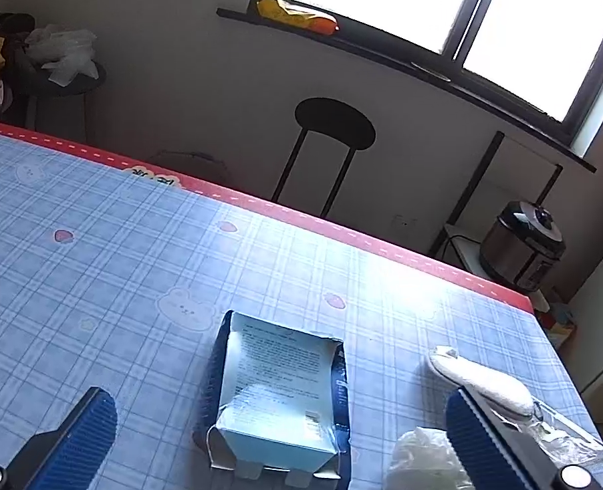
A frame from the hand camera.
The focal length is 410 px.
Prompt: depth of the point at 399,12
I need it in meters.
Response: 1.260m

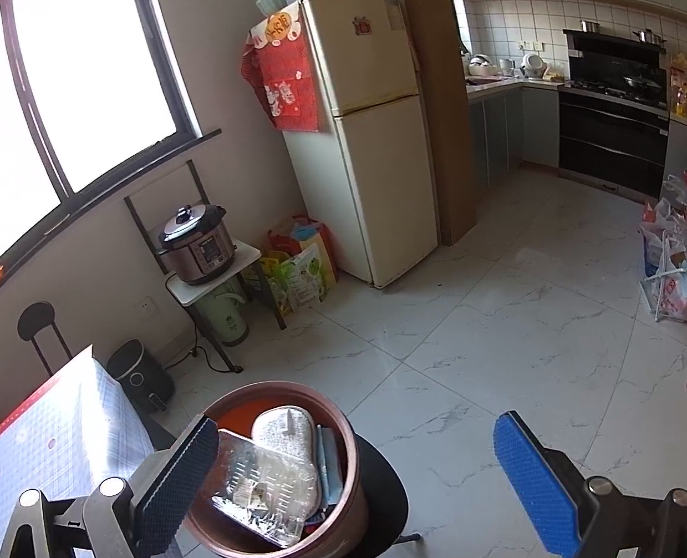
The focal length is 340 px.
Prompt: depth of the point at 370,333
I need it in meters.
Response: 1.482m

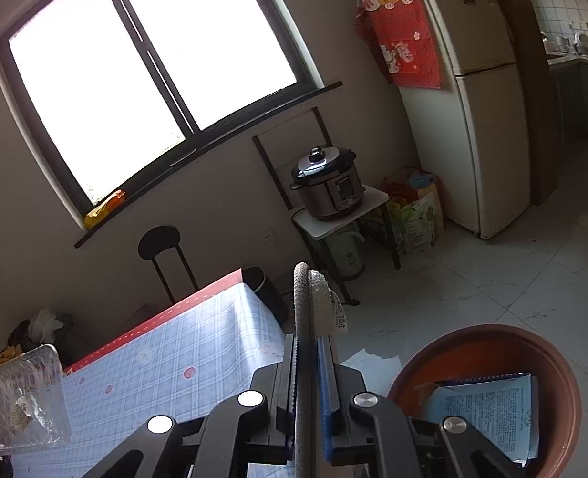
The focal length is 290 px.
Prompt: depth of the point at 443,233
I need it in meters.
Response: 1.516m

